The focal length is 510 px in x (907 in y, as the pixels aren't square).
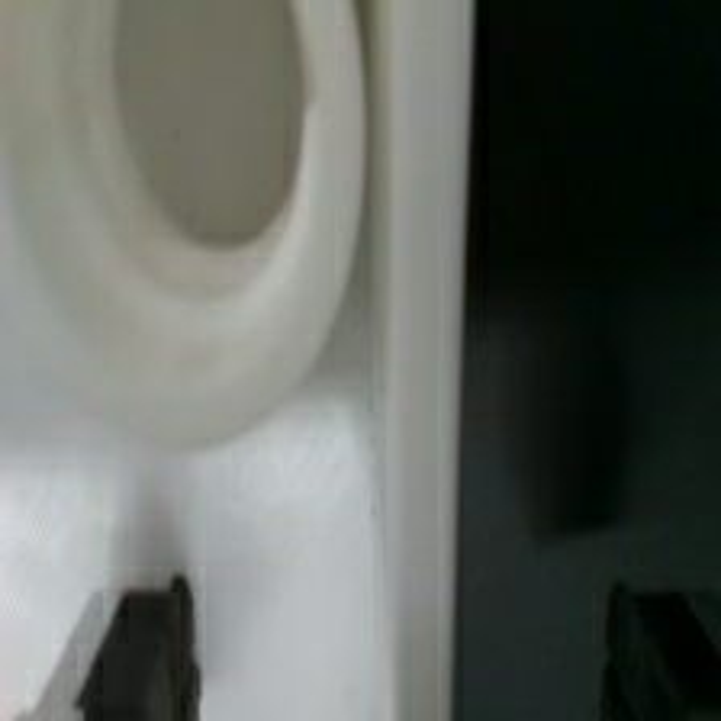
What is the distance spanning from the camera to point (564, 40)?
82 mm

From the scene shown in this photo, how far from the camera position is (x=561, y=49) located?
8.2 cm

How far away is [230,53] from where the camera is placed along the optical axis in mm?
80

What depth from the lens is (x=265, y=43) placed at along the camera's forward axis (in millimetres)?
80

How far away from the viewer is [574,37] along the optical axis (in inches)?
3.22
